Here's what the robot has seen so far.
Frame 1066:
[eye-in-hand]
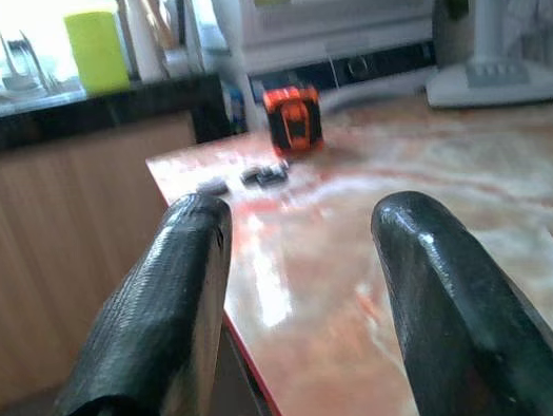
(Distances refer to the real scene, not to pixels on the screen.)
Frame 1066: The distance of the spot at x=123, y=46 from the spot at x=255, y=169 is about 66.9cm.
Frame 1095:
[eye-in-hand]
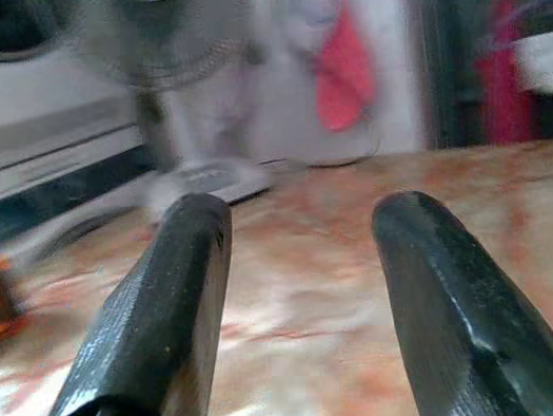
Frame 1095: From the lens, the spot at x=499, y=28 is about 78.6cm away.
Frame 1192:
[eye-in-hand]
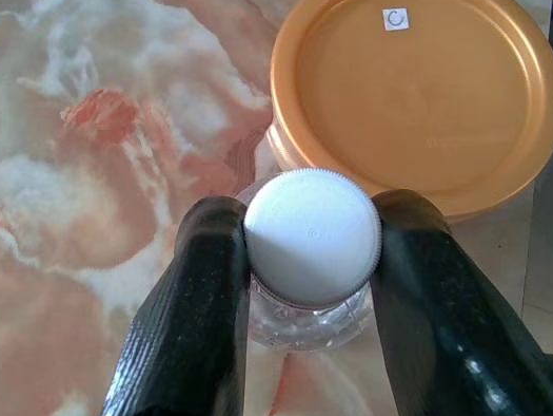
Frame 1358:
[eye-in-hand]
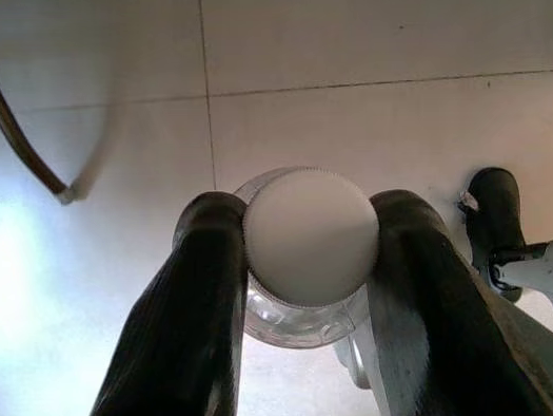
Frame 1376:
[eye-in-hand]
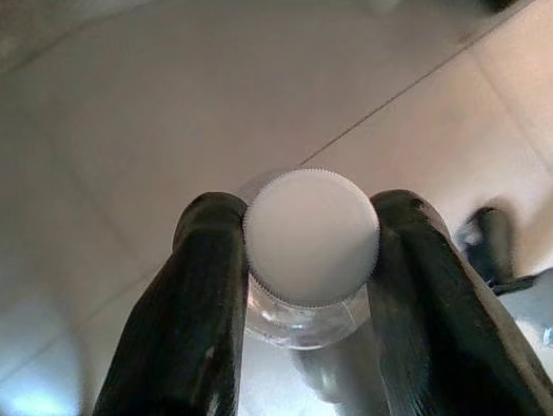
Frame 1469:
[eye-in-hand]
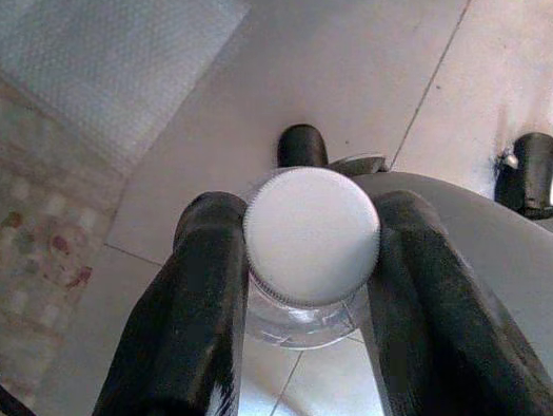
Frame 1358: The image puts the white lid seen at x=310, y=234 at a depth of 8.5cm.
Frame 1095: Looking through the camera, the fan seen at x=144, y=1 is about 67.5cm away.
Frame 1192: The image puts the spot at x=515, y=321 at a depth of 6.2cm.
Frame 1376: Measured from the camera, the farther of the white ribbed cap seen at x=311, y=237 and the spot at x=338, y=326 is the spot at x=338, y=326.
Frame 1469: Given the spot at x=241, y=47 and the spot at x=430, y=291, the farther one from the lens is the spot at x=241, y=47.
